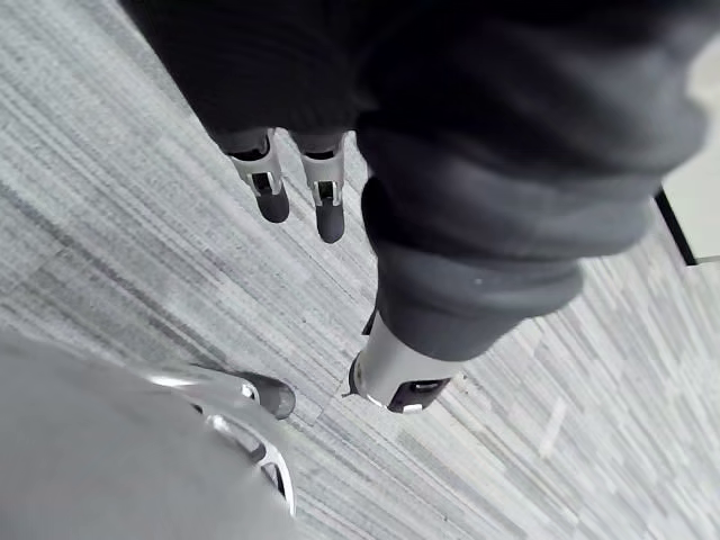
far object the spot at pixel [54, 47] vs the spot at pixel [407, 177]: spot at pixel [54, 47]
the spot at pixel [316, 242] distance from the spot at pixel [54, 47] (millimetres): 463
camera-to-spot at pixel [324, 170] distance (millimetres): 165
nearer the camera, the spot at pixel [637, 189] or the spot at pixel [316, 242]: spot at pixel [637, 189]
lens-to-spot at pixel [89, 260] distance (millimetres): 474
the spot at pixel [637, 189] / the spot at pixel [324, 170] distance (millimetres): 130
